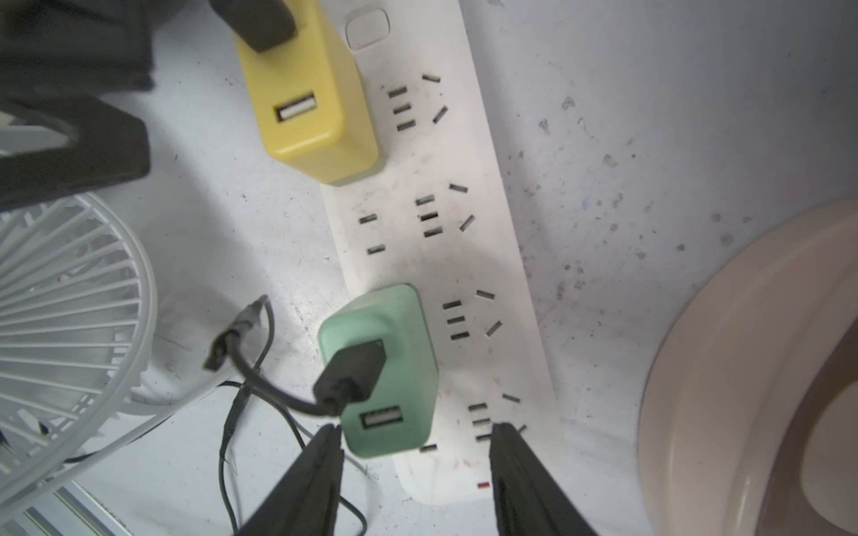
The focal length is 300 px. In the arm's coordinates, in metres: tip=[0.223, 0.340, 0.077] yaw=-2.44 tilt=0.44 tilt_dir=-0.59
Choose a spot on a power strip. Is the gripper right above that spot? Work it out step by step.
Power strip: at (436, 259)
Going straight down, the gripper lands at: (423, 439)
Offset right in the picture ~ 0.000 m
Offset up in the picture ~ 0.052 m
Picture right, in the arm's axes = (cos(yaw), sin(yaw)) = (cos(-2.44), sin(-2.44)) = (-0.764, -0.645)
Picture up, in the arm's axes = (-sin(yaw), cos(yaw)) = (0.645, -0.764)
Move = offset right * picture right + offset up * picture up = 0.000 * (-0.764, -0.645) + 0.052 * (0.645, -0.764) = (0.034, -0.040) m
Goal = tip + move = (0.223, 0.340) + (0.034, -0.040) = (0.257, 0.300) m
Distance to move = sqrt(0.034**2 + (-0.040)**2) = 0.052 m
Lined up (within 0.02 m)? 0.052 >= 0.02, so no
